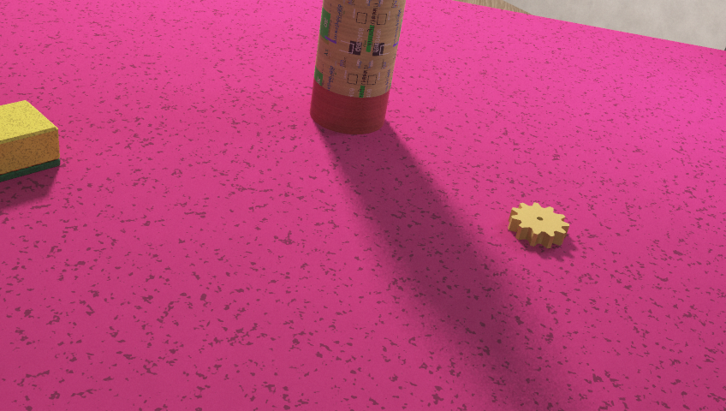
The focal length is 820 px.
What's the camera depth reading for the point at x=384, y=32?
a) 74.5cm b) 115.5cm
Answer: a
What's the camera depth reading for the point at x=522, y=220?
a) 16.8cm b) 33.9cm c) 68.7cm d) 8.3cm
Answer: c
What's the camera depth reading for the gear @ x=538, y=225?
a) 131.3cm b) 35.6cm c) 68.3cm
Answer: c
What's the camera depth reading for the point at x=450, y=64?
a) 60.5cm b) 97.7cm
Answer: b
